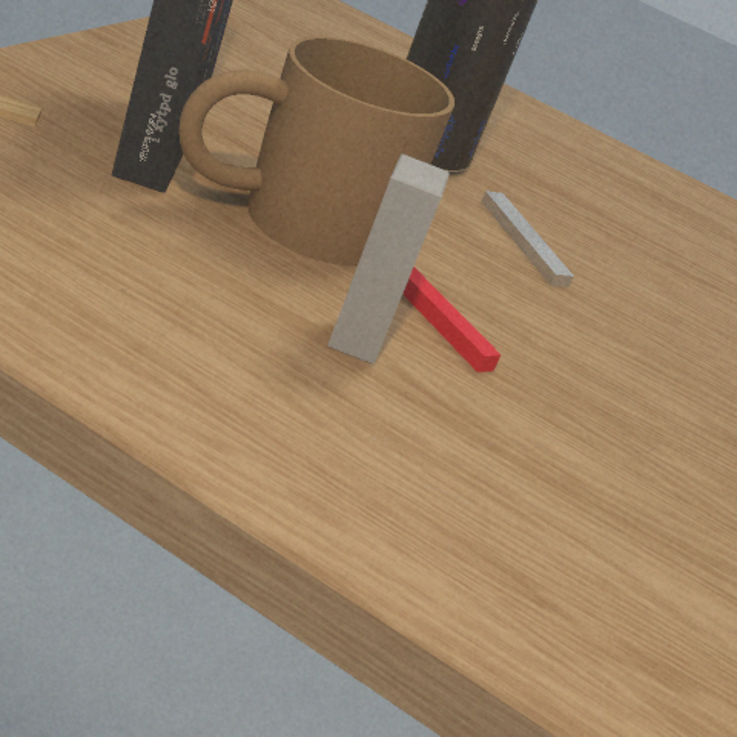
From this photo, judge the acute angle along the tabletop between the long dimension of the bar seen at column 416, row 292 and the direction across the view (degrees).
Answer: 56°
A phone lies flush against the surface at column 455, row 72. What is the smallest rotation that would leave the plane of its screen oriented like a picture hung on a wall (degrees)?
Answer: 0°
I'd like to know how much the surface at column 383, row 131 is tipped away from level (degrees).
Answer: 90°
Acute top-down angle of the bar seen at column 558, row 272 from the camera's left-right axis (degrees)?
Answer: 68°
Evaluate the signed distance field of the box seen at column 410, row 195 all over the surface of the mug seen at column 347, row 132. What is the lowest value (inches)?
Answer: 1.7 in
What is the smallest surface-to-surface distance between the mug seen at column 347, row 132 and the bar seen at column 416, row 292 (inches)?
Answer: 0.3 in
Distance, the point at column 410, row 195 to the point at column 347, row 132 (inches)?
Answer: 2.9 in
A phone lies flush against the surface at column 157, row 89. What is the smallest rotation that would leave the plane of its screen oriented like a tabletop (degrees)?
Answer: 90°
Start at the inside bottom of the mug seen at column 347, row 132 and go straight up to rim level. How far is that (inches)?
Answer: 2.7 in
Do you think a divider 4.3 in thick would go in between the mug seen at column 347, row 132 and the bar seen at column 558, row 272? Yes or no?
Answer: no
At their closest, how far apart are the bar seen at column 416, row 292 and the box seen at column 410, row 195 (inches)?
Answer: 1.2 in
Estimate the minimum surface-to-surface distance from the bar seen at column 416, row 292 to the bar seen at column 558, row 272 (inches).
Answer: 3.3 in
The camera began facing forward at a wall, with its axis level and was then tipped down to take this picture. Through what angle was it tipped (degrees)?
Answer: 31°
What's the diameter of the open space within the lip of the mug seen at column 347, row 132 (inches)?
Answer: 2.8 in
